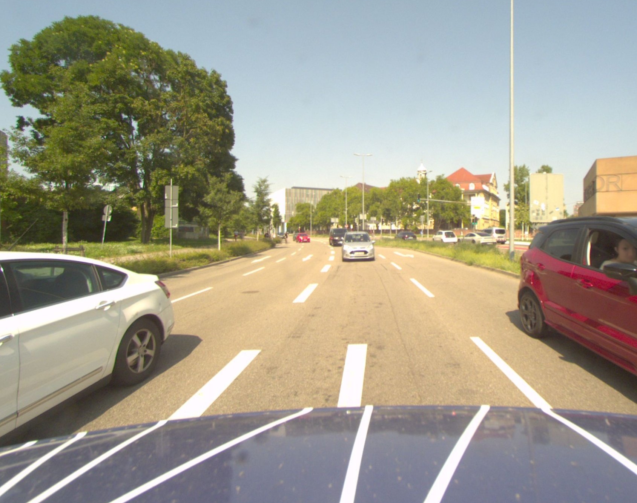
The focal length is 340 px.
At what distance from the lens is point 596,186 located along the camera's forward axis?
26976 millimetres

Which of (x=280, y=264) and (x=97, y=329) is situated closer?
(x=97, y=329)

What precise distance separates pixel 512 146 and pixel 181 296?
1262 cm

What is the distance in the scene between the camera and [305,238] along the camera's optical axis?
169 feet

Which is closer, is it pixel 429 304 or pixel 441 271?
pixel 429 304

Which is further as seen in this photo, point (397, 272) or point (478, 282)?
point (397, 272)

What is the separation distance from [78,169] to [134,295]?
25.9 ft

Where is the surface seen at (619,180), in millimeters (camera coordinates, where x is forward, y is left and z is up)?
(25105, -25258, 5881)

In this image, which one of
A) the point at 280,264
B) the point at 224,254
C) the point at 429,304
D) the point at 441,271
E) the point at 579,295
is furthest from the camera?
the point at 224,254

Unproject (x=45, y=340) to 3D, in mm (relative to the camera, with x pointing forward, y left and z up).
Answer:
(3019, 2040, -671)

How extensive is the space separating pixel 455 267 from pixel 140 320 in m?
12.5

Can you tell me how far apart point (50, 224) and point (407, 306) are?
35418 millimetres

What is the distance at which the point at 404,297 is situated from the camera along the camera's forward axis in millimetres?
8310

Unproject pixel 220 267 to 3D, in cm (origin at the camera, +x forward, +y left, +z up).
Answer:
(1851, 480, -79)

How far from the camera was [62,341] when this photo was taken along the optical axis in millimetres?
3110

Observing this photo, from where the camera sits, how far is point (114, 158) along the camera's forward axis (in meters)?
12.2

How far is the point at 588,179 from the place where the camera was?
32.0 metres

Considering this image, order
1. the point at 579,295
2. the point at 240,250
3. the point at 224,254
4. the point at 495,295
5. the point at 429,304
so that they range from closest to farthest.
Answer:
the point at 579,295 < the point at 429,304 < the point at 495,295 < the point at 224,254 < the point at 240,250

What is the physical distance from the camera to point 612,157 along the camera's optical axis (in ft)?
82.7

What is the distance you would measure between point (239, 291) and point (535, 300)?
8.40m

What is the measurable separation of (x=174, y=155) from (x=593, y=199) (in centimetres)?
3805

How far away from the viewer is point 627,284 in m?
2.97

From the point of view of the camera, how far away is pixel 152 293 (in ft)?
14.9
